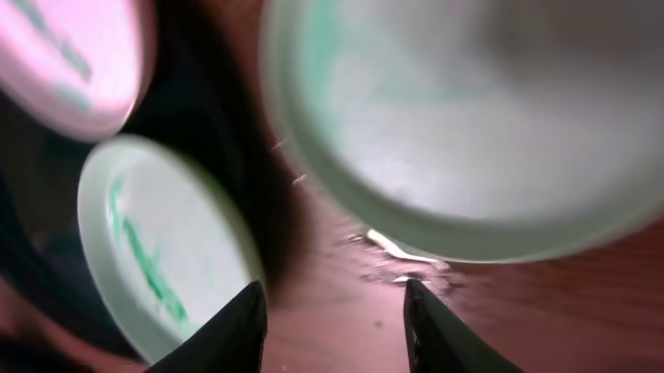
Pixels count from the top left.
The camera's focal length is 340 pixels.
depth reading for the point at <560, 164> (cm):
15
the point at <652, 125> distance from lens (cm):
13
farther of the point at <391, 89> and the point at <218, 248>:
point at <218, 248>
